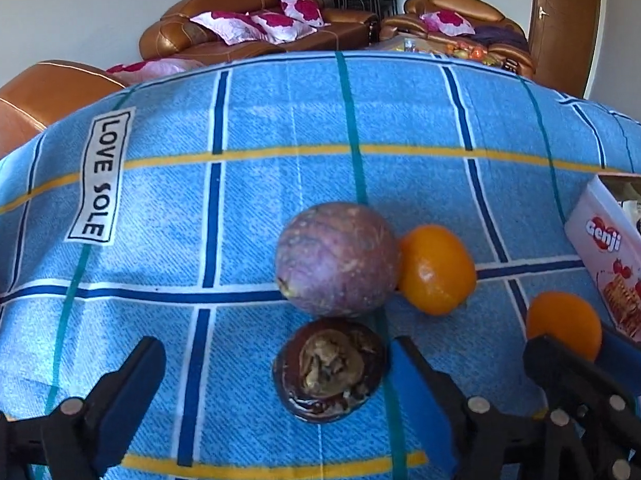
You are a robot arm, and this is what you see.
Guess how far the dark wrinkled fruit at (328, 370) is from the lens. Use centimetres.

9.7cm

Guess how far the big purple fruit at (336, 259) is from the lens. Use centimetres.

9.9cm

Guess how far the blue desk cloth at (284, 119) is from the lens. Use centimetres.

17.4cm

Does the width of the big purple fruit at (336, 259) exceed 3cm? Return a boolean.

true

